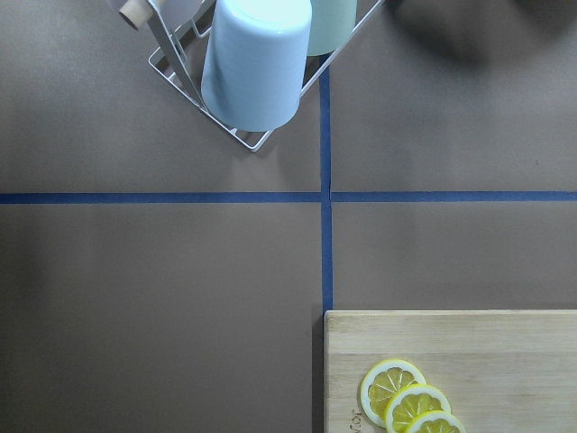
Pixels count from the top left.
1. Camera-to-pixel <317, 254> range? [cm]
Approximately 39.4 centimeters.
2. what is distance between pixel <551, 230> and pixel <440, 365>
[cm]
Approximately 16.9 centimeters.
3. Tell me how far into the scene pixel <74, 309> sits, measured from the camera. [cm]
Approximately 38.5 centimeters.
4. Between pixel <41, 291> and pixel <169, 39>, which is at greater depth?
Pixel <41, 291>.
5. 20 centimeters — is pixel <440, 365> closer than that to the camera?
No.
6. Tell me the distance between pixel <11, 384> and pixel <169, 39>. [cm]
Approximately 33.7 centimeters.
